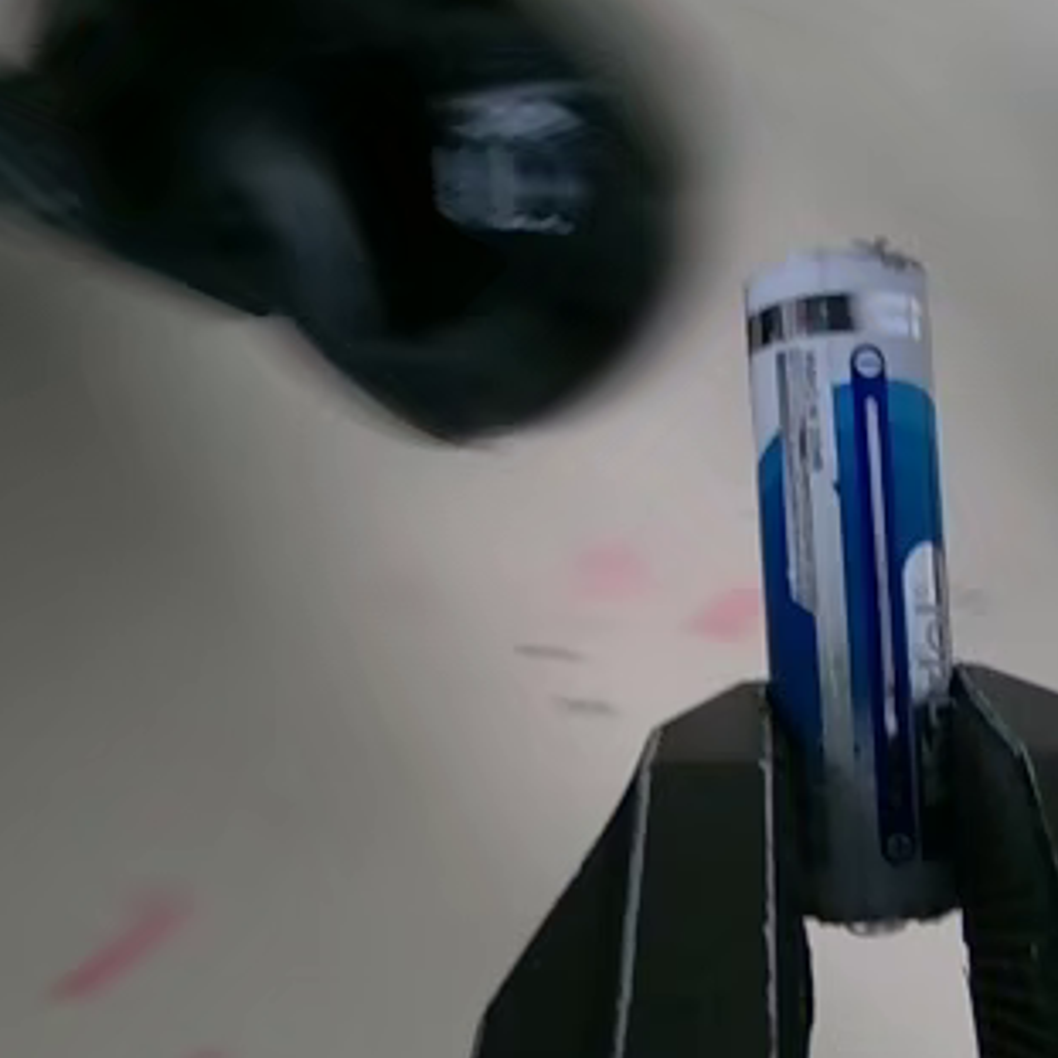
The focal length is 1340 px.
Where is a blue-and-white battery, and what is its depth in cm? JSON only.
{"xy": [855, 600], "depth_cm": 9.0}
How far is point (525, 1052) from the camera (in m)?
0.064
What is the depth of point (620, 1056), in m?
0.062
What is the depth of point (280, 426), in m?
0.200
